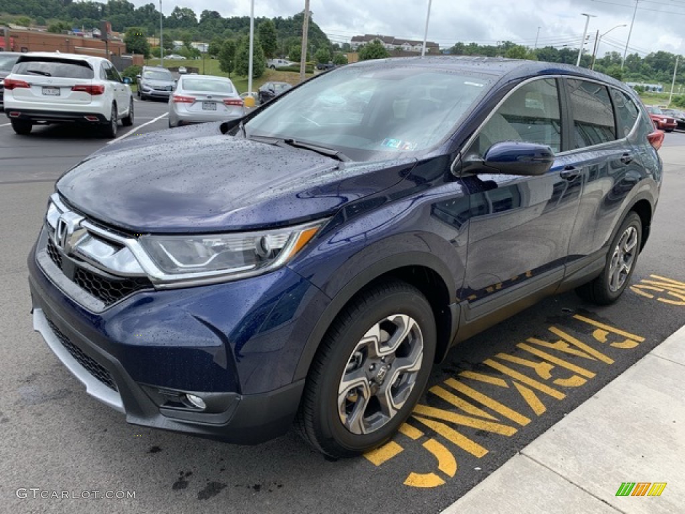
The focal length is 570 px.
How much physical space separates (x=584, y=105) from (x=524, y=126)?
2.65 feet

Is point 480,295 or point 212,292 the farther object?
point 480,295

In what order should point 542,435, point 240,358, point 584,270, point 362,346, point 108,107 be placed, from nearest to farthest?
point 240,358 < point 362,346 < point 542,435 < point 584,270 < point 108,107

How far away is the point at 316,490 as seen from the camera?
7.59 ft

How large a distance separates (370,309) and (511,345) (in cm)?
186

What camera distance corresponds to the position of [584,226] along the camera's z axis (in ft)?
11.9

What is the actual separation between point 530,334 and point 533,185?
1341 millimetres

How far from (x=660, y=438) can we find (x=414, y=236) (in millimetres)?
1676

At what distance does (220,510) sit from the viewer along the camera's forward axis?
2.17 meters

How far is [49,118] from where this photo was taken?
11.2 metres

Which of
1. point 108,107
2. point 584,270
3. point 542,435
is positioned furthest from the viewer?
point 108,107

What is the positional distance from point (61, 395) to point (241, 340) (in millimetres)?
1446

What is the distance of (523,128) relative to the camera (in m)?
3.13

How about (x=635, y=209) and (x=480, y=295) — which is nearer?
(x=480, y=295)

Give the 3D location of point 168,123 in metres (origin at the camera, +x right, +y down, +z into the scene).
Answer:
(-4.23, -3.25, 13.79)

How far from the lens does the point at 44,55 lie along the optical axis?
37.4 feet

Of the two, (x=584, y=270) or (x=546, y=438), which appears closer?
(x=546, y=438)

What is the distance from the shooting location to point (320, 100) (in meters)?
3.50

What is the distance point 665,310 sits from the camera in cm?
459

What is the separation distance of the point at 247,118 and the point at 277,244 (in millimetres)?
1944

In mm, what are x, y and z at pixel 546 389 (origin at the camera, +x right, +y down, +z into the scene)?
(1173, 758, 3252)

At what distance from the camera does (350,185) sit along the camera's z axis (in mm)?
2262

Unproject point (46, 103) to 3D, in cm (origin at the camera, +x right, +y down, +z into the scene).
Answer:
(-579, -300, 1108)
